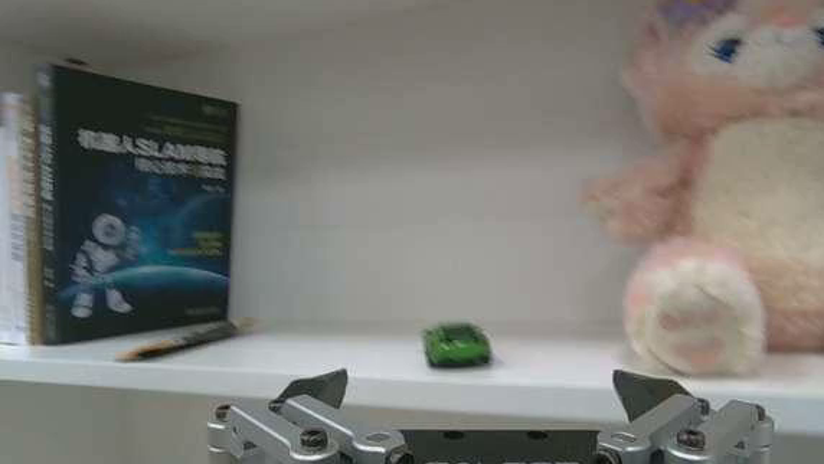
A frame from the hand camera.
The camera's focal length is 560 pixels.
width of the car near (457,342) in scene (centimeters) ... 4.4
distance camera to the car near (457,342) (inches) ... 13.4
